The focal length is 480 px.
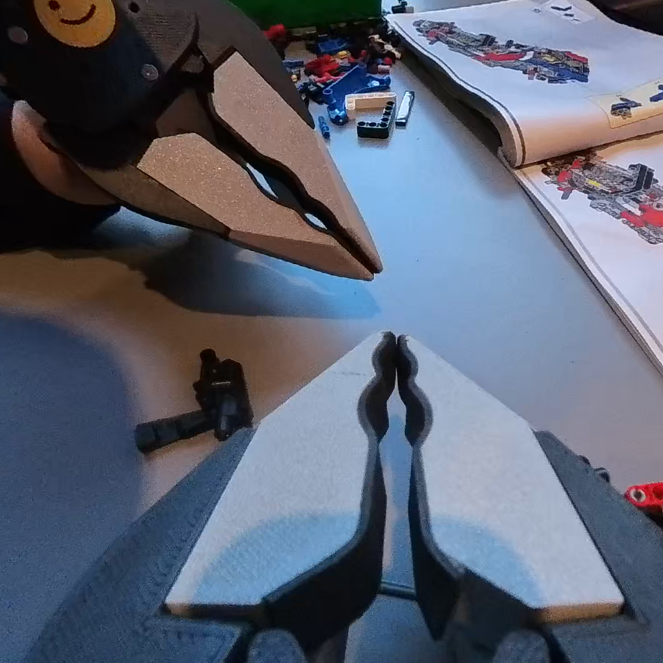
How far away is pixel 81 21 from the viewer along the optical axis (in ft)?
0.67

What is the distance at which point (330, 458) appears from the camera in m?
0.09

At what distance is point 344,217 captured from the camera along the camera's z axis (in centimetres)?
21.3

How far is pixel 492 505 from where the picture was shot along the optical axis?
7.3cm

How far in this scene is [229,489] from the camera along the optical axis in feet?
0.27

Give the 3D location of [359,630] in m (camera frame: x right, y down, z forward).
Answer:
(0.010, 0.108, 0.159)

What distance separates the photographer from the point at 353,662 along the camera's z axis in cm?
15.3

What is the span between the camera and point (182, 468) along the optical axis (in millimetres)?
212

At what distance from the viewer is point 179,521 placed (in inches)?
3.02

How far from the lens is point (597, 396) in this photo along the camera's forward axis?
20.7 centimetres
